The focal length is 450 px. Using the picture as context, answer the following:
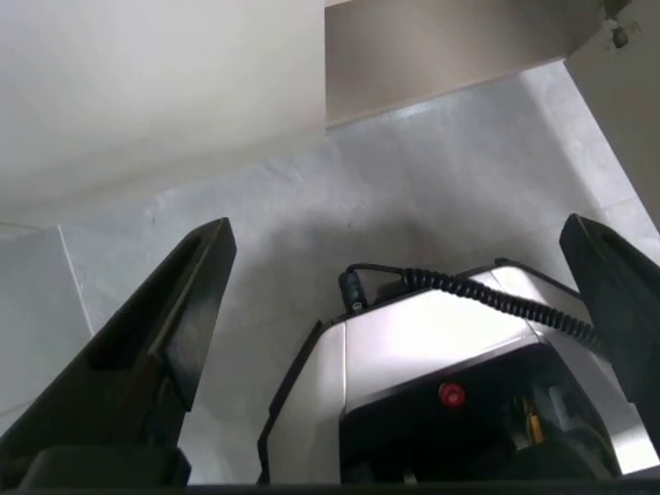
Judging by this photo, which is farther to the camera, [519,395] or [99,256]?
[99,256]

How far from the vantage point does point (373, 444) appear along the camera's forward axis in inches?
18.34

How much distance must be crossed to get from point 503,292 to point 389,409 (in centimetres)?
17.6

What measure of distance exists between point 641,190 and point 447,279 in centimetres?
36.8

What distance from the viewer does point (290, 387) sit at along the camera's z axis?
49.5 centimetres

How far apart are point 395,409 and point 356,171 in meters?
0.39

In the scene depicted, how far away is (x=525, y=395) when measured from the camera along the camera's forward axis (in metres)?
0.48

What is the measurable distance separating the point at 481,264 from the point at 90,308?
619 millimetres

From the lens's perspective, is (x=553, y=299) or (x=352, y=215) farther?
(x=352, y=215)

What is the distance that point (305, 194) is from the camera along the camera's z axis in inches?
28.29

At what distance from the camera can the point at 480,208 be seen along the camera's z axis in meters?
0.74

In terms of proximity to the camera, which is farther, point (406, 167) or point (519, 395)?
point (406, 167)

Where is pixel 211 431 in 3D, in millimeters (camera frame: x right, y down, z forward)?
(-189, 295, 727)

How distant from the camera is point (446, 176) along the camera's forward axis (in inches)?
28.87

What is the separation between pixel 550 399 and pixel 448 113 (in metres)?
0.47

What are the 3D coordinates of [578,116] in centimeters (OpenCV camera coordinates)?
(43.0, -22.8, 74.1)

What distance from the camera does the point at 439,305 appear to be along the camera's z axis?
18.59 inches

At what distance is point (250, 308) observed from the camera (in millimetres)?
723

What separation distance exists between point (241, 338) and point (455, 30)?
1.858 feet

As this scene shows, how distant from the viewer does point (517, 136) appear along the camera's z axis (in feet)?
2.42

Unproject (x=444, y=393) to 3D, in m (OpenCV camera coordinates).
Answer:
(0.123, 0.157, 0.466)
